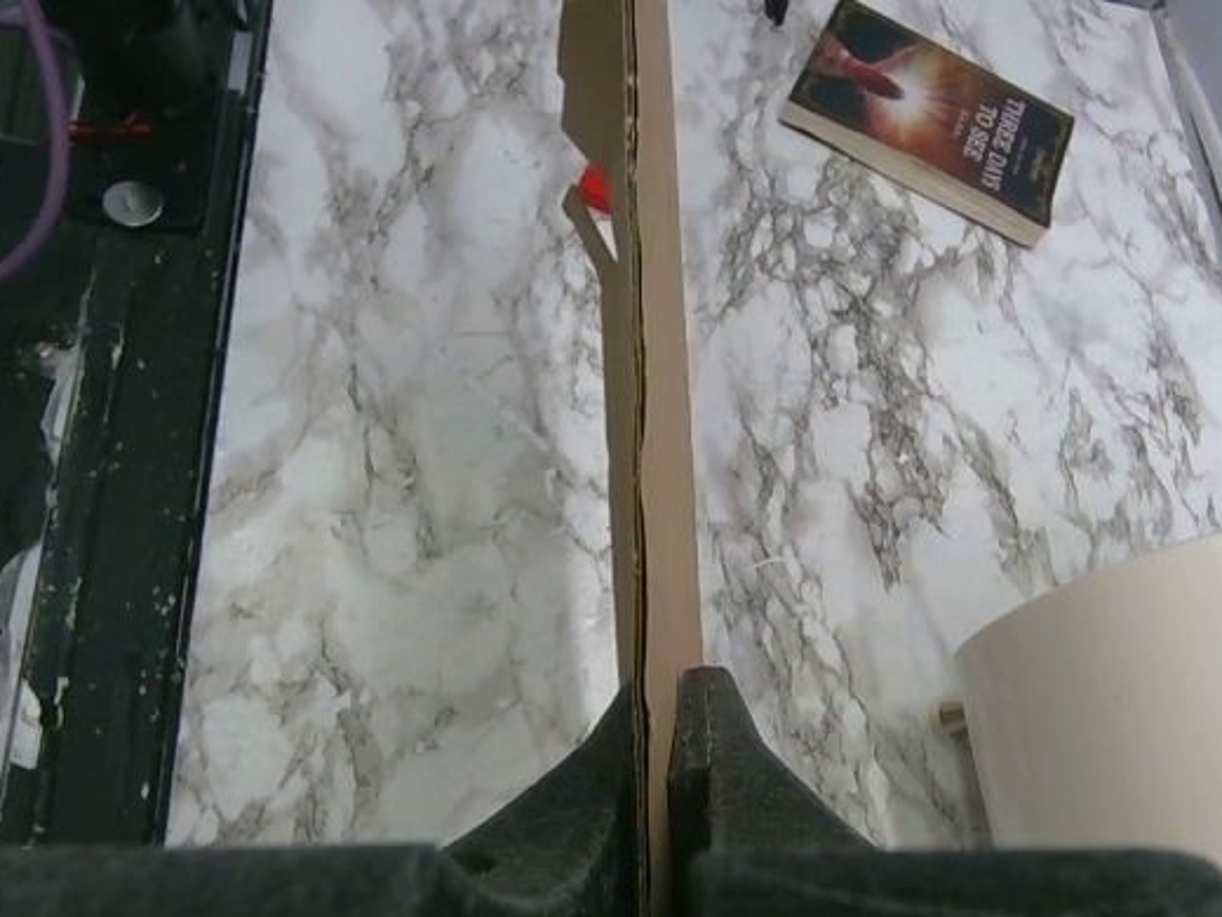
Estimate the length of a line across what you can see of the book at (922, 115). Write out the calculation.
Actual size ≈ 20.3 cm
Edge pixels: (812, 57), (1053, 185)
Apparent size = sqrt((1053 - 812)^2 + (185 - 57)^2) = 273 px
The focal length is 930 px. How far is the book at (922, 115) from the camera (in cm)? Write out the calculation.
Depth = focal length * actual size / apparent size = 930 * 20.3 / 273 = 69.2 cm
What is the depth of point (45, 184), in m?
0.51
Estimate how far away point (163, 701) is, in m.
0.44
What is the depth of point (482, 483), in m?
0.52
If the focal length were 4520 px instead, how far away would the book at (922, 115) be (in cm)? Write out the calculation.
Depth = focal length * actual size / apparent size = 4520 * 20.3 / 273 = 336.1 cm
